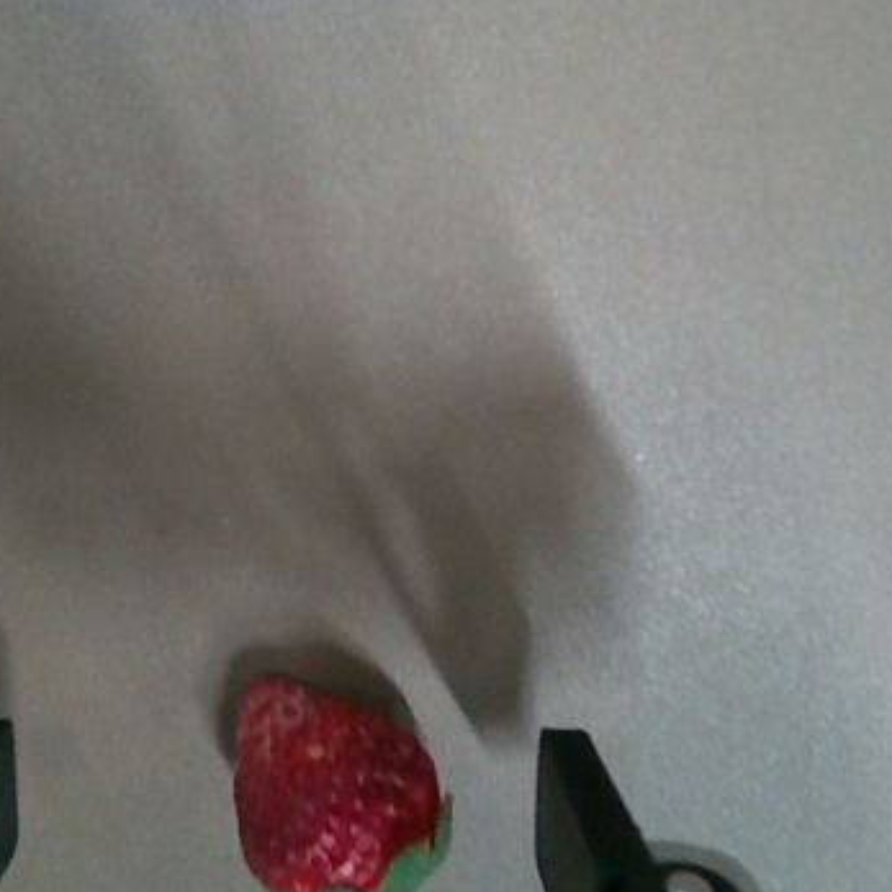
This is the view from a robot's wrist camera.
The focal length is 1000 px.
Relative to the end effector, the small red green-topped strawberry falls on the right.
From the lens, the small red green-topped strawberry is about 14 cm away.
